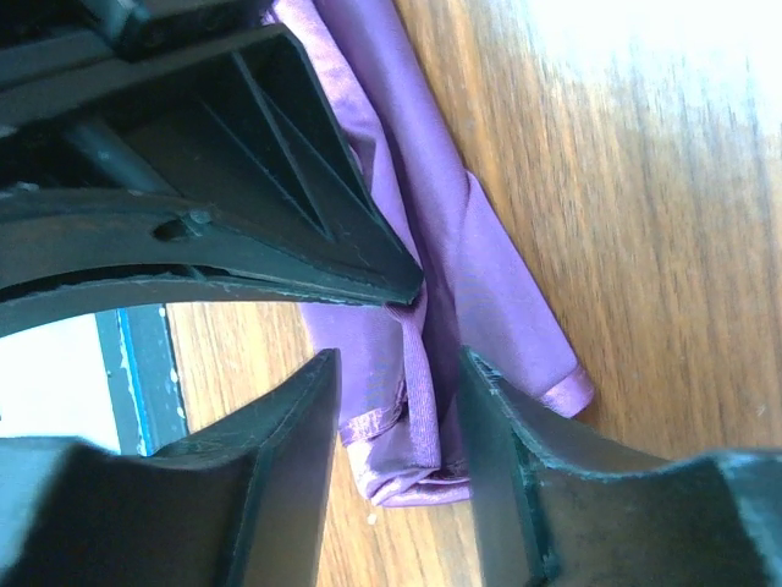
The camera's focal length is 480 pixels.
Query: How much do the fingers need to go left or right to get in line with the cloth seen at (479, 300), in cm?
Result: 2.5 centimetres right
Query: Along the gripper's axis, how far is the cloth ahead of the jaws, in cm?
Result: 0.9 centimetres
